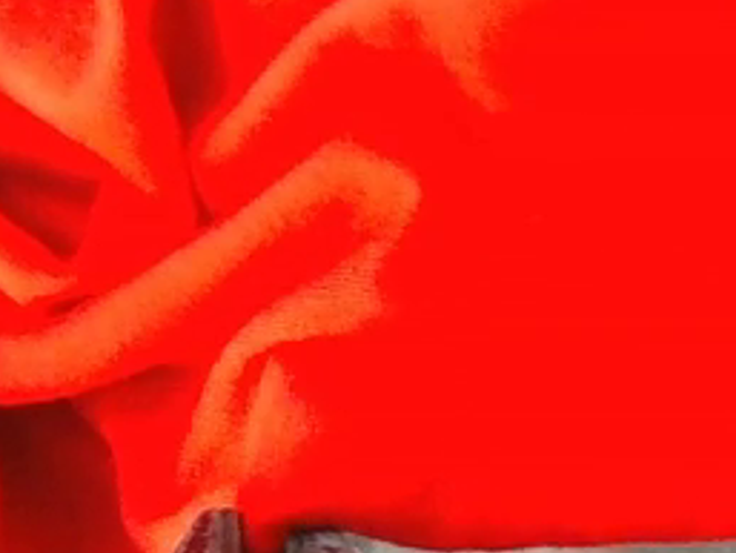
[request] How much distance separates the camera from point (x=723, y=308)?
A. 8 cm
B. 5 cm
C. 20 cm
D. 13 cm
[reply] D
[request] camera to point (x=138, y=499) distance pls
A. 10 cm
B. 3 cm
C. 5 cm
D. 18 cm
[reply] D
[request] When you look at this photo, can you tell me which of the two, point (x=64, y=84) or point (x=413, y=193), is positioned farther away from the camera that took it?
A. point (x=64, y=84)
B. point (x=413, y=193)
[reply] A
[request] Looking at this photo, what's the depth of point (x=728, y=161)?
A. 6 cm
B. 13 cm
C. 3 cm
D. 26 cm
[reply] B
